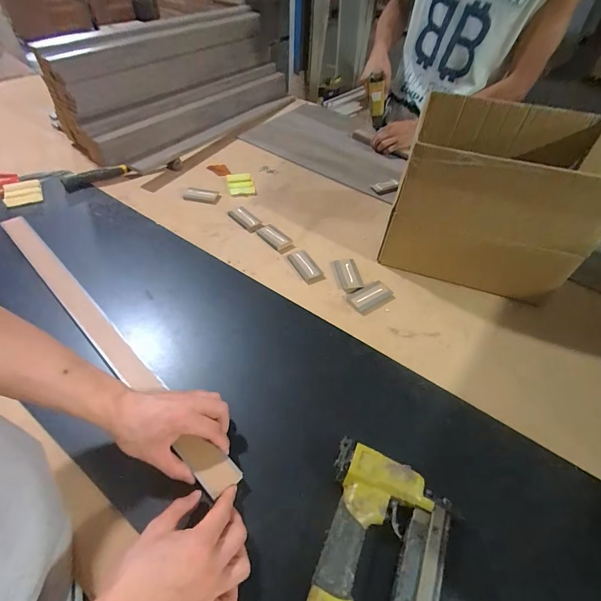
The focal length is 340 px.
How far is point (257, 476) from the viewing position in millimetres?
425

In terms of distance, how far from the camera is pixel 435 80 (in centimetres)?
105.0

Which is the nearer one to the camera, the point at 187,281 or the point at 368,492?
the point at 368,492

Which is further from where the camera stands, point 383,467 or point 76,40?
point 76,40

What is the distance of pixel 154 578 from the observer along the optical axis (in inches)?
11.35

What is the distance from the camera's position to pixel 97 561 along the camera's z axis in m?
0.35

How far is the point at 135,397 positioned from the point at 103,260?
0.49m

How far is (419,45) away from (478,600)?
1.20 metres

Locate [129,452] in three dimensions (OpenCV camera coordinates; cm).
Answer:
(-19.3, 17.2, 37.8)

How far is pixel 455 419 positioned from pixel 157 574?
0.40 m

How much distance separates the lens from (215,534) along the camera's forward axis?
0.33 m

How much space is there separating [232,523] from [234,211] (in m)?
0.62

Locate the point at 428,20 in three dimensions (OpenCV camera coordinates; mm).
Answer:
(333, -727, 873)

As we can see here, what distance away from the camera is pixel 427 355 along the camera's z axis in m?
0.56

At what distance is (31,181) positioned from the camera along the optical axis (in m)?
0.79

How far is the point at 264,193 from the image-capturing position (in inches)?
35.76

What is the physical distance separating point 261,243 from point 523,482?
1.974ft

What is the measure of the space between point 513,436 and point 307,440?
0.28m

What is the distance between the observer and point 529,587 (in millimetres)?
359

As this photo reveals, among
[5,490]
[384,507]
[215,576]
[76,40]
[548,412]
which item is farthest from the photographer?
[76,40]

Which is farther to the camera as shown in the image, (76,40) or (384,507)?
(76,40)

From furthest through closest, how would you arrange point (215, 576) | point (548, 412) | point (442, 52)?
point (442, 52) → point (548, 412) → point (215, 576)

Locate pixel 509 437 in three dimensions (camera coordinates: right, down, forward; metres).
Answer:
(0.287, 0.189, 0.461)
